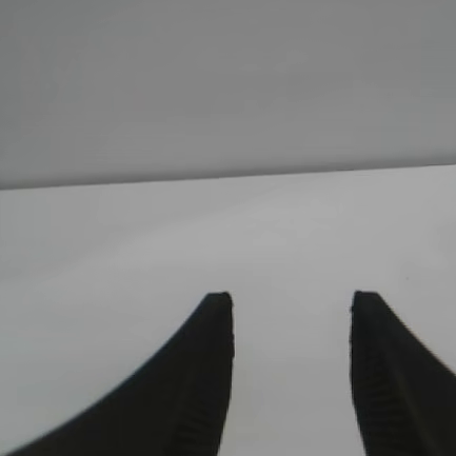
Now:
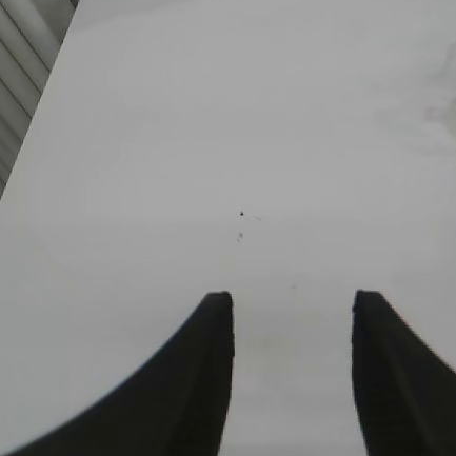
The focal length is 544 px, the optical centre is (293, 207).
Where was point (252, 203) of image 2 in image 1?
out of view
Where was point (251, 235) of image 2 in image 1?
out of view
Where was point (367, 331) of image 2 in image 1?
on the gripper
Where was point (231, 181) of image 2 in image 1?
out of view
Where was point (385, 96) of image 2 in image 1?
out of view
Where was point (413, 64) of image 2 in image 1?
out of view
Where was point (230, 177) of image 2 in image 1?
out of view
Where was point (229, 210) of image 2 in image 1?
out of view
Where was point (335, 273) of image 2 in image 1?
out of view
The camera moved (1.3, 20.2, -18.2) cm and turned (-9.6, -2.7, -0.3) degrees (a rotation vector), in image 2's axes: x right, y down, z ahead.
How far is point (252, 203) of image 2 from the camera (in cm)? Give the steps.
Same point in image 1: out of view, so can't triangulate
Estimated depth ≈ 42.4 cm
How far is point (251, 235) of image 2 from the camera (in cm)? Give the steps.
Same point in image 1: out of view, so can't triangulate
Estimated depth ≈ 40.7 cm
